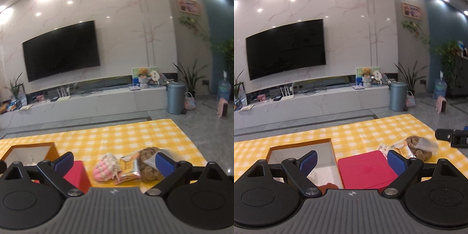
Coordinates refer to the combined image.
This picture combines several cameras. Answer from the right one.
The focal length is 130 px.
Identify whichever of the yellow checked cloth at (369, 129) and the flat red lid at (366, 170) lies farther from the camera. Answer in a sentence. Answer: Between the flat red lid at (366, 170) and the yellow checked cloth at (369, 129), the one that lies farther from the camera is the yellow checked cloth.
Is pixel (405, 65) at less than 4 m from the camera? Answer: Yes
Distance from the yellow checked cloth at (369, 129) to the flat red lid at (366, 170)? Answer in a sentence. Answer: The distance of the flat red lid at (366, 170) from the yellow checked cloth at (369, 129) is about 0.39 m.
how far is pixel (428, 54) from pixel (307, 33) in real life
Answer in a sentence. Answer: The vector from pixel (307, 33) to pixel (428, 54) has a length of 2.17 m.
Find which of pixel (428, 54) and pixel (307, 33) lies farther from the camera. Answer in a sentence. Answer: Between pixel (428, 54) and pixel (307, 33), the greater distance from the camera belongs to pixel (428, 54).
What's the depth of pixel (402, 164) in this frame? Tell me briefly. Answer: The range from the camera to pixel (402, 164) is 0.10 m.
